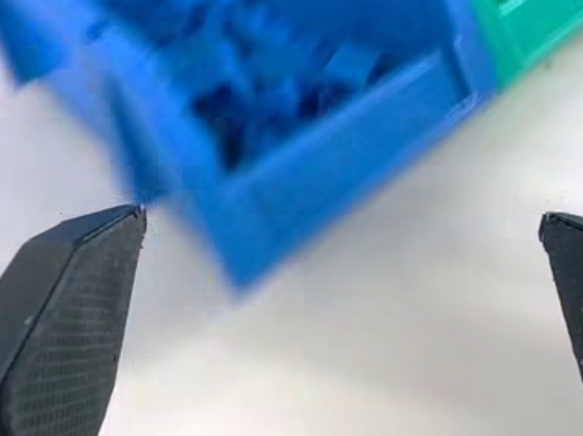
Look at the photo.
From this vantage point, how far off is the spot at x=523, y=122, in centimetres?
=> about 24.4 cm
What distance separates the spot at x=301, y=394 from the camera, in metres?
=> about 0.173 m
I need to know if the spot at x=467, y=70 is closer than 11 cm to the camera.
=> no
